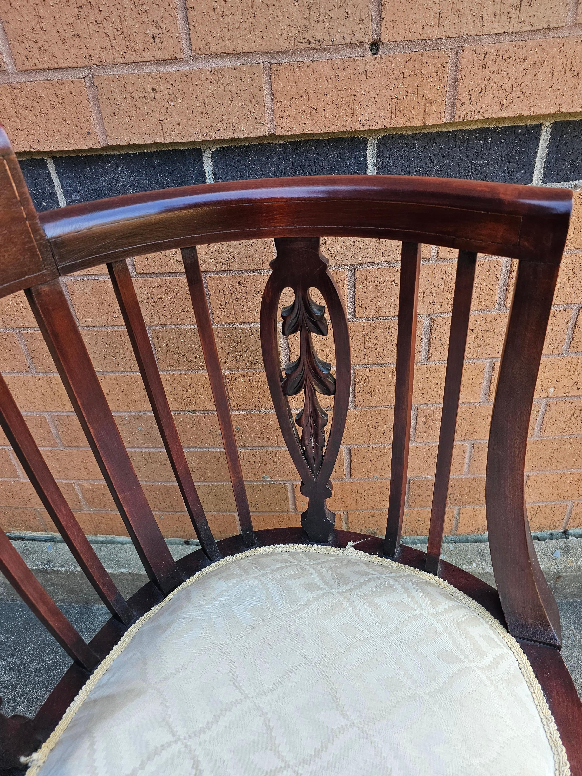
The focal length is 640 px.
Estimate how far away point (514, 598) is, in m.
0.660
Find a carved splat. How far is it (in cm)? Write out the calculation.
Location: (307, 370)
Edge pixels: (296, 237), (321, 540)
Size in pixels = sqrt((321 - 296)^2 + (540 - 237)^2) = 304 px
Actual size: about 32.3 cm
Depth = focal length * actual size / size in pixels = 640 * 32.3 / 304 = 68.0 cm
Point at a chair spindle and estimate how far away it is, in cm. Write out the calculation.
Location: (449, 404)
Edge pixels: (431, 572), (468, 251)
Size in pixels = sqrt((468 - 431)^2 + (572 - 251)^2) = 323 px
Actual size: about 32.0 cm
Depth = focal length * actual size / size in pixels = 640 * 32.0 / 323 = 63.4 cm
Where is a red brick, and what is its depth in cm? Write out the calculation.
Location: (359, 93)
Edge pixels: (274, 101), (445, 85)
Size in pixels = sqrt((445 - 274)^2 + (101 - 85)^2) = 172 px
Actual size: about 20.6 cm
Depth = focal length * actual size / size in pixels = 640 * 20.6 / 172 = 76.7 cm
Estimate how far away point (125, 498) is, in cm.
68.7
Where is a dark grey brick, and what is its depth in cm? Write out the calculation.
Location: (463, 154)
Edge pixels: (376, 155), (536, 152)
Size in pixels = sqrt((536 - 376)^2 + (155 - 152)^2) = 160 px
Actual size: about 20.3 cm
Depth = focal length * actual size / size in pixels = 640 * 20.3 / 160 = 81.2 cm
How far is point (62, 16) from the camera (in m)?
0.746
